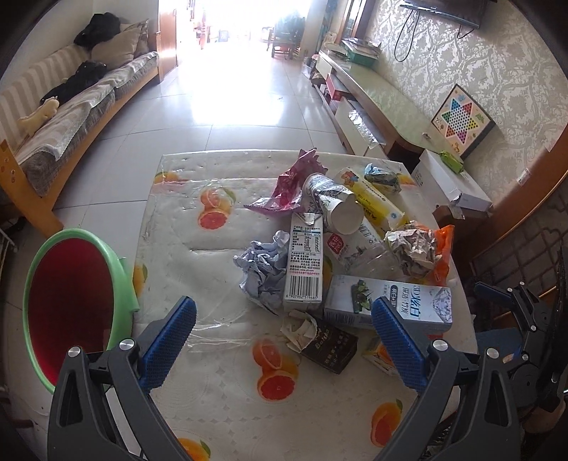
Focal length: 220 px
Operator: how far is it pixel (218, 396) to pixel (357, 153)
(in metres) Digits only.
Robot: 1.133
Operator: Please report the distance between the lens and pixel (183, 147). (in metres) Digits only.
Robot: 1.008
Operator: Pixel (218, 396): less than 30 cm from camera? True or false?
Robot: true
